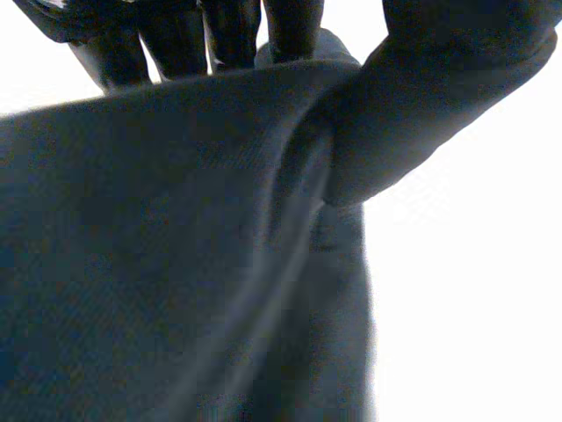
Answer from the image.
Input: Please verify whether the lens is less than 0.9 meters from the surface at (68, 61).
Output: yes
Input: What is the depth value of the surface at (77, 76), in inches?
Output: 19.8
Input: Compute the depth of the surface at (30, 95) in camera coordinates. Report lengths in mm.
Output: 485
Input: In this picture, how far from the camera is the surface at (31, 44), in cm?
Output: 46.4
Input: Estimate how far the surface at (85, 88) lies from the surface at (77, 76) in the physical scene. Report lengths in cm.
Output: 1.8
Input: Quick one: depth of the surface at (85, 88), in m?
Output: 0.513
